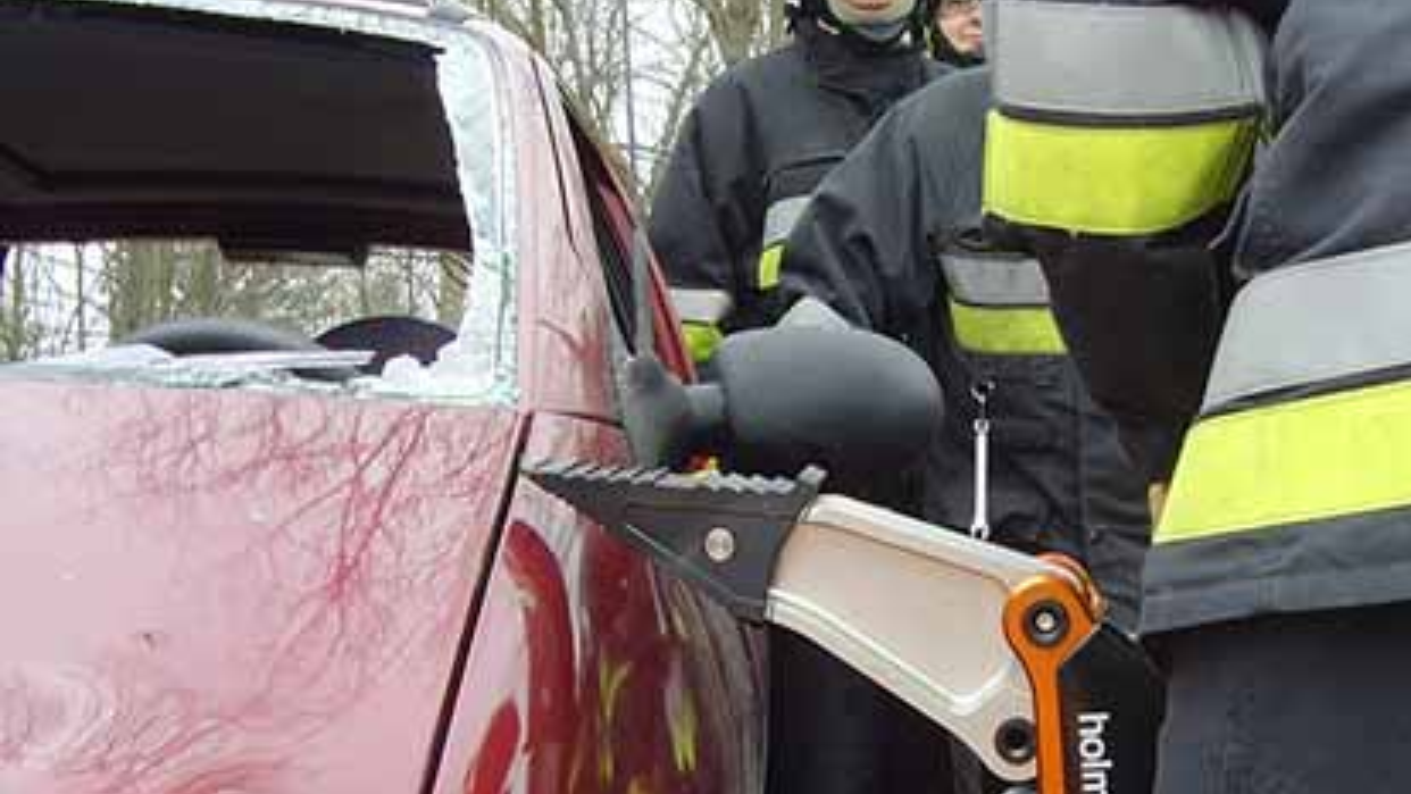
The firefighter at pixel x=724, y=284 or the dark turnout jacket at pixel x=973, y=335, farther from camera?
firefighter
Estimate how far from the lens the surface at x=789, y=543 is. Give it in centimeters.
252
I want to know how far the surface at x=499, y=322 is from the camera. Give it in centimeters.
263
